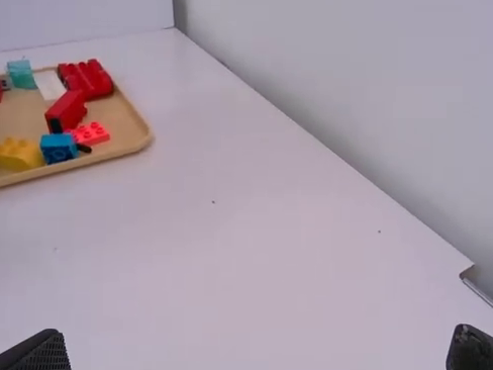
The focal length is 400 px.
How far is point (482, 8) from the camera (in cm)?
33.1
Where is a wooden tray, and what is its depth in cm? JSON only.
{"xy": [15, 117], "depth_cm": 51.7}
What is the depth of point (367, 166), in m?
0.499
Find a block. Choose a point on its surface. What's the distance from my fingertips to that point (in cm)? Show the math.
Where the fingertips would meet: at (256, 349), depth ~ 9.5 cm
Block: at (15, 154), depth ~ 42.7 cm
Forward = object depth - fingertip depth = 42.7 - 9.5 = 33.2 cm
Right of the fingertips ~ -25.9 cm
Down from the fingertips ~ -8.9 cm
Distance = sqrt(forward**2 + right**2 + down**2) = sqrt(33.2**2 + (-25.9)**2 + (-8.9)**2) = 43.0 cm
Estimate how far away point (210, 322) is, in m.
0.315
